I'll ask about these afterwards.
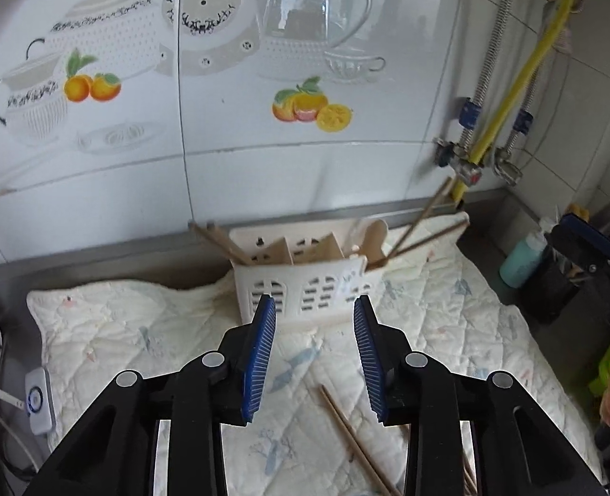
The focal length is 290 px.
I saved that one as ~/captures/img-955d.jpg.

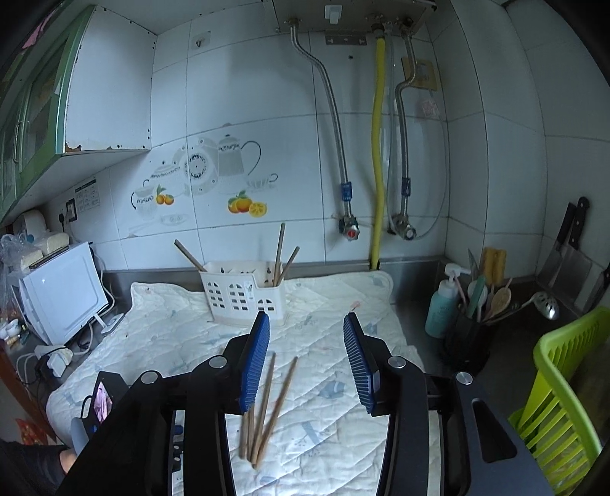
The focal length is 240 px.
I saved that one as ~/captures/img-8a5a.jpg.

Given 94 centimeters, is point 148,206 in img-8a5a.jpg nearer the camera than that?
Yes
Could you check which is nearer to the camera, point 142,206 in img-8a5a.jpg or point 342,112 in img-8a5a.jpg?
Point 342,112 in img-8a5a.jpg
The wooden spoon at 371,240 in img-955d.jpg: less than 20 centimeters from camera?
No
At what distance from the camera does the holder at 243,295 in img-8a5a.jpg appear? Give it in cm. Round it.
50 centimeters
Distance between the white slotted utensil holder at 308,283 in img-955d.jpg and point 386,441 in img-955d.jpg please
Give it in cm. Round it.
22 centimeters
